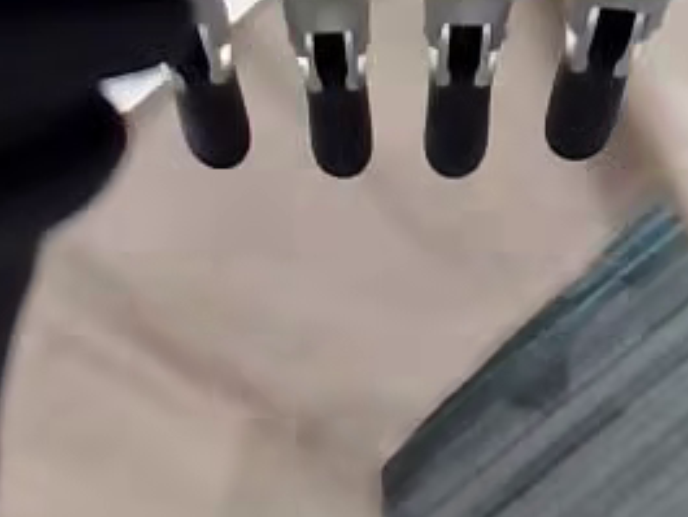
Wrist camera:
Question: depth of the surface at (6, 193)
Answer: approximately 0.068 m

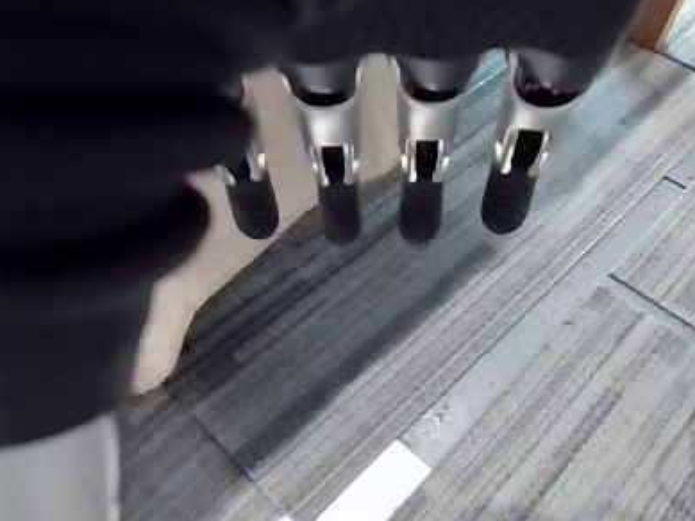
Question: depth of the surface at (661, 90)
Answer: approximately 0.883 m

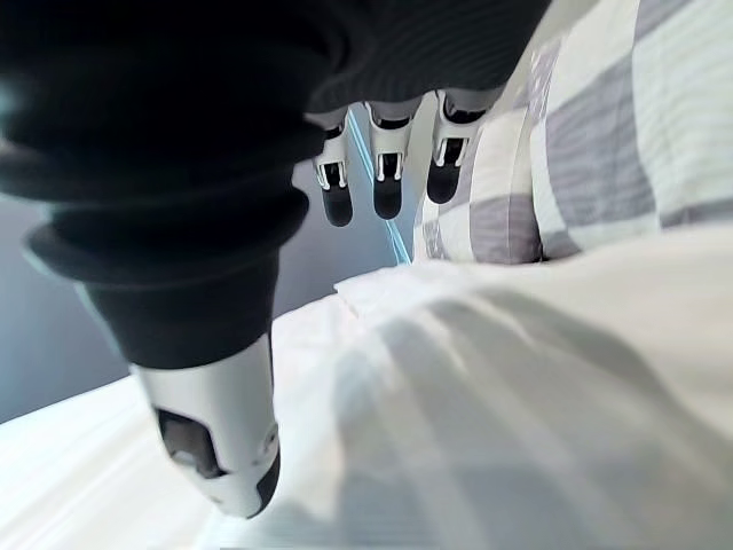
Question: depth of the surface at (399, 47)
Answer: approximately 0.066 m

